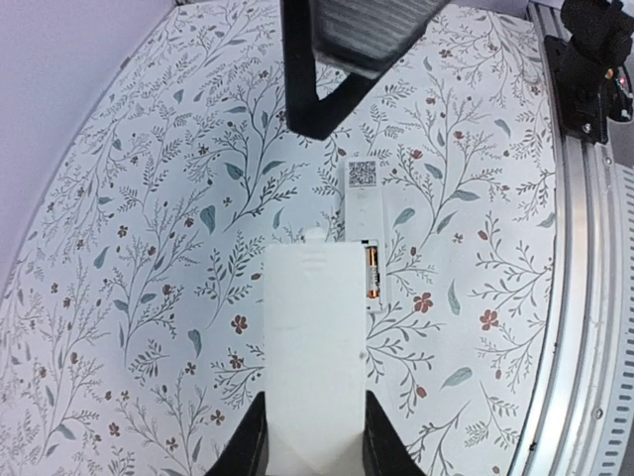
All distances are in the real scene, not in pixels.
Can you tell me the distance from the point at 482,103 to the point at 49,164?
67.7cm

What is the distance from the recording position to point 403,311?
282mm

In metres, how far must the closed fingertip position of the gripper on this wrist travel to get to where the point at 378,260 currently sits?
0.202

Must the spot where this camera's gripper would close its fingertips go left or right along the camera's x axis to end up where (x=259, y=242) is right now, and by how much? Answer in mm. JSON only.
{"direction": "left", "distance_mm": 55}

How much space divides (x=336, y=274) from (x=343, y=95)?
7.2 cm

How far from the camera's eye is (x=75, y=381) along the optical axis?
1.019 ft

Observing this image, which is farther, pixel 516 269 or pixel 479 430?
pixel 516 269

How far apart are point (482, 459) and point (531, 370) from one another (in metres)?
0.088

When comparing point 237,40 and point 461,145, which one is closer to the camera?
point 461,145

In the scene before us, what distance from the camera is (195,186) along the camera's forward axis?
374 millimetres

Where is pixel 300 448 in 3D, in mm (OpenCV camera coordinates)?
(-3, 53, 71)

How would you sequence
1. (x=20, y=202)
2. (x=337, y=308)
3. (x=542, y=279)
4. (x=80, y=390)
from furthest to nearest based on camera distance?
(x=20, y=202) → (x=80, y=390) → (x=542, y=279) → (x=337, y=308)

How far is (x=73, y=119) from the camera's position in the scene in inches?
19.22

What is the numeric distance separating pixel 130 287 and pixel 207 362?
0.132 meters

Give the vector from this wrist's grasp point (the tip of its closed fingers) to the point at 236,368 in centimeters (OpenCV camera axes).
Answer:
(-7.2, 7.2, 19.7)

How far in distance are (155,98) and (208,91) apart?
3.97 inches

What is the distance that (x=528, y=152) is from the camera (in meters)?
0.314

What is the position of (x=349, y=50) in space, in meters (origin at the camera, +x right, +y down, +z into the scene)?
(0.007, -0.034, 0.056)

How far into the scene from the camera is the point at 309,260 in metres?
0.078

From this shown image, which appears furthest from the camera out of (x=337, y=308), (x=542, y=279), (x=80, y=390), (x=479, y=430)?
(x=80, y=390)

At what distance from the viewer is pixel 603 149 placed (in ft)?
0.967

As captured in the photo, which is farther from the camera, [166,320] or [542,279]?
[166,320]

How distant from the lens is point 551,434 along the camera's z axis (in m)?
0.211

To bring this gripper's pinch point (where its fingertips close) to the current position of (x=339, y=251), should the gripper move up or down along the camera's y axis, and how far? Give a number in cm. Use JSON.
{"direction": "up", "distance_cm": 4.8}

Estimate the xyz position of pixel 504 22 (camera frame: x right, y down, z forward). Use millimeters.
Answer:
(298, -328, 399)

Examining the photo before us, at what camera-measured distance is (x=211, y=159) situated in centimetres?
38.5

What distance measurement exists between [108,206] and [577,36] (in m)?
0.619
